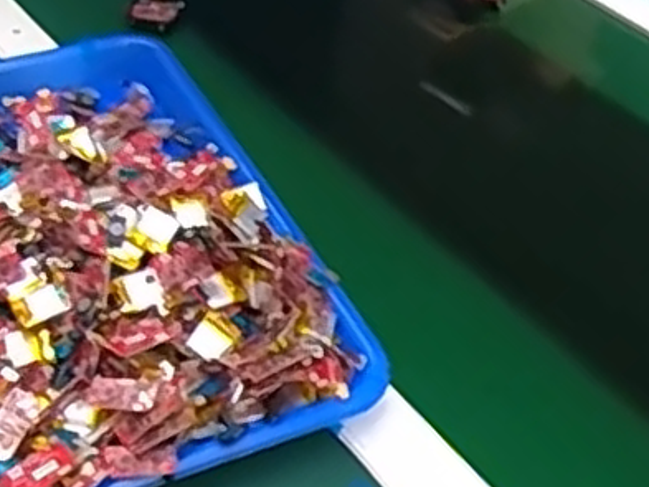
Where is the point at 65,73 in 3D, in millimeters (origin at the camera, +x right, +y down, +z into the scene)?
(-165, -108, 661)

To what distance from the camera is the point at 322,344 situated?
0.507m

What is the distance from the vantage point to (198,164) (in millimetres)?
584

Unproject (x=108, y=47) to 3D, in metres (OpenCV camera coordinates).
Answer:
(-0.141, -0.127, 0.674)

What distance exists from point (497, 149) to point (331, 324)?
900 mm

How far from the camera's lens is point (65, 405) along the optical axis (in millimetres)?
463

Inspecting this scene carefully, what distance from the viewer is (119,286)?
500mm

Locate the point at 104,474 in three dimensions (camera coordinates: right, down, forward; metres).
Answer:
(-0.091, 0.096, 0.436)

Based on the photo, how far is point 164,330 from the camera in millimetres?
487

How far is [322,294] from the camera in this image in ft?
1.681

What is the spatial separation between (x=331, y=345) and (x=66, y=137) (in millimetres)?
214

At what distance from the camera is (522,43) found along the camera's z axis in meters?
1.331

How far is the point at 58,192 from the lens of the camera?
56.9cm

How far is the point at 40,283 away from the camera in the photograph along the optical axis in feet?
1.616

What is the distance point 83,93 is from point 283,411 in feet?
0.901

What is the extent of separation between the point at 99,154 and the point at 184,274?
0.491 feet
